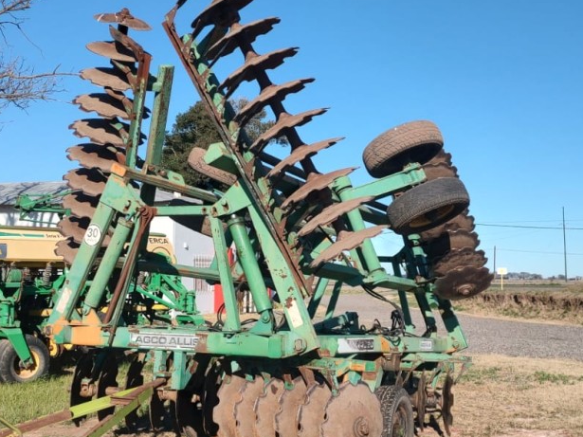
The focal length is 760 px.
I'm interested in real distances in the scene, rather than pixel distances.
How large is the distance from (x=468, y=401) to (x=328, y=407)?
5.52m

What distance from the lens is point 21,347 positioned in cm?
1201

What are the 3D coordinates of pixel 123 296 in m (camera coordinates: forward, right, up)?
(6.51, -1.43, -0.66)

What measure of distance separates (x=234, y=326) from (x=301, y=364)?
0.65 meters

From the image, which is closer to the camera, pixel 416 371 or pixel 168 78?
pixel 168 78

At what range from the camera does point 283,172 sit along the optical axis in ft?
20.3

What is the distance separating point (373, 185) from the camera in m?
7.03

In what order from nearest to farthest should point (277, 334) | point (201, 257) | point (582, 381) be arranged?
1. point (277, 334)
2. point (582, 381)
3. point (201, 257)

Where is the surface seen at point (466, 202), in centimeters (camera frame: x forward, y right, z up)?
(698, 162, 15)

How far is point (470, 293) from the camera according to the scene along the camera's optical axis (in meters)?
8.33

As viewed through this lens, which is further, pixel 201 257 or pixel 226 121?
pixel 201 257

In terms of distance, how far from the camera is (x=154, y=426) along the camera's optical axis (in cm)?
715

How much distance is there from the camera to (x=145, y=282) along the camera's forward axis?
14724 millimetres

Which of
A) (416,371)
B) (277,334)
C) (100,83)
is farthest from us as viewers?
(416,371)

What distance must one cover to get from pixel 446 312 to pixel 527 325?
19.0m

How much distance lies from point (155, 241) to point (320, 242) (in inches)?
299

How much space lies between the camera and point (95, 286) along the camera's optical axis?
657cm

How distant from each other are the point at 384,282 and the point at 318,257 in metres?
1.51

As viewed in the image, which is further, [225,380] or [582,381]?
[582,381]

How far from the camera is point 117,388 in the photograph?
7.33 meters

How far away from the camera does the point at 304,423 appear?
521 centimetres

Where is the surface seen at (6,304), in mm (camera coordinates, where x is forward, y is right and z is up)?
(12107, -4489, -1358)

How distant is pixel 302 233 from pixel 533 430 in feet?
13.7
